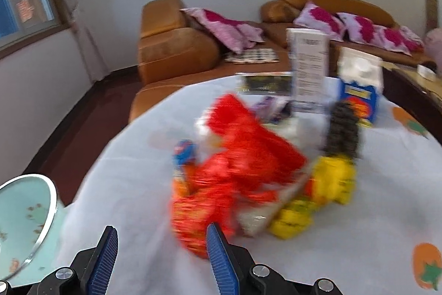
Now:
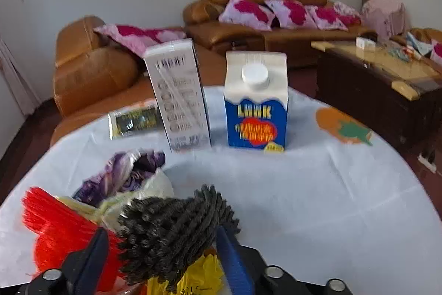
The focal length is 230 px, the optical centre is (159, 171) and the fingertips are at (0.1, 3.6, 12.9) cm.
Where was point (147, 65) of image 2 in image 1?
[295, 40]
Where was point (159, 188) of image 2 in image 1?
[301, 127]
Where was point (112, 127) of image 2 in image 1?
[242, 83]
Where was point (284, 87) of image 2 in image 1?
[378, 80]
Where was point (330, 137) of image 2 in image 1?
[401, 126]
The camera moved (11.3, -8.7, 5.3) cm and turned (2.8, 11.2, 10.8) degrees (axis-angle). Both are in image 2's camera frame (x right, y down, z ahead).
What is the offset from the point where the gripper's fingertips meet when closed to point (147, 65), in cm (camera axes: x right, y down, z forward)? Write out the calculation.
In image 1: (295, 40)
Lens distortion: too large to triangulate
Depth by eye: about 22.4 cm
Right of the camera: about -1.2 cm
Down from the camera: about -11.2 cm
From the fingertips = (right, down, depth) - fingertips = (-1.2, -11.2, 22.4) - (0.1, 3.6, 12.9) = (-1.3, -14.8, 9.5) cm
Would the fingertips close on that exact spot? no
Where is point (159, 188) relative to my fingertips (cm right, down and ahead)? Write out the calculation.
In image 1: (301, 127)
Lens distortion: too large to triangulate
Depth by eye: about 20.7 cm
Right of the camera = (x - centre x) * depth / focal length = (159 - 159) * 20.7 / 230 = 0.0 cm
Down from the camera = (y - centre y) * depth / focal length = (188 - 171) * 20.7 / 230 = 1.5 cm
From the fingertips = (right, down, depth) - fingertips = (0.0, 1.5, 20.7) - (0.1, 3.6, 12.9) = (-0.1, -2.1, 7.8) cm
Would the fingertips close on that exact spot? no
